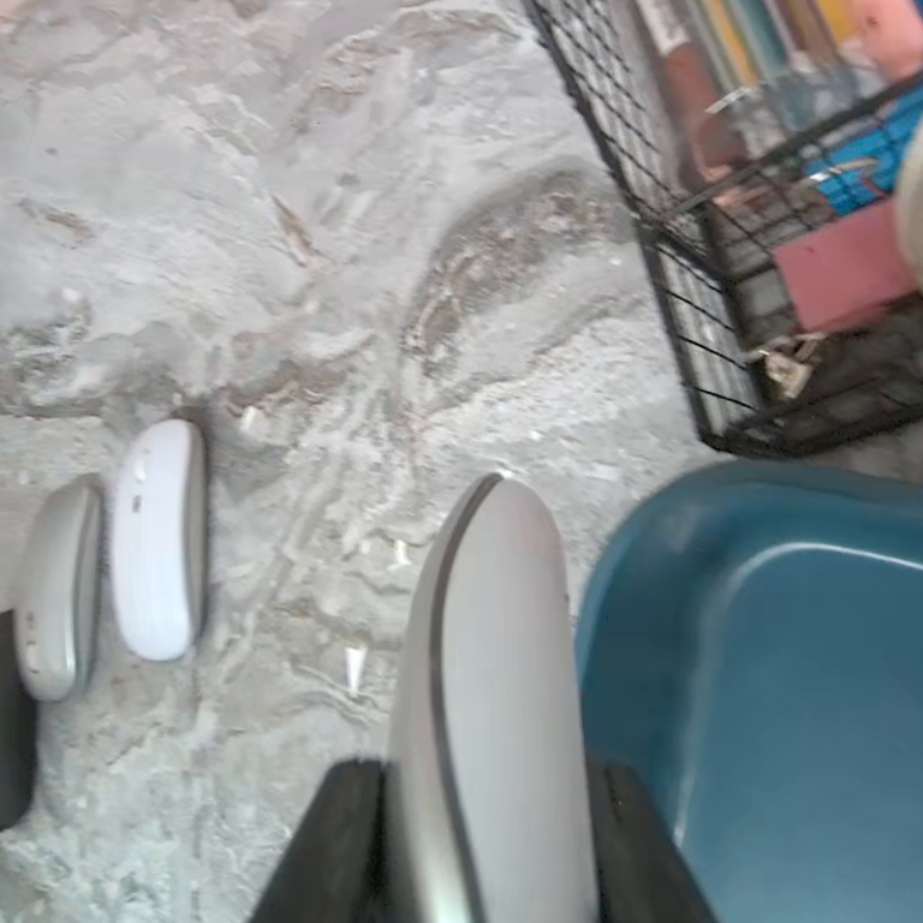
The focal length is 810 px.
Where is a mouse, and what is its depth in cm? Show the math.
Location: (161, 475)
Edge pixels: (109, 539), (203, 539)
Apparent size = 203 - 109 = 94 px
True size ~ 5.0 cm
Depth = focal length * true size / apparent size = 810 * 5.0 / 94 = 43.1 cm
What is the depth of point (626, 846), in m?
0.072
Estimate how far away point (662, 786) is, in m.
0.249
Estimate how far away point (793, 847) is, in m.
0.233
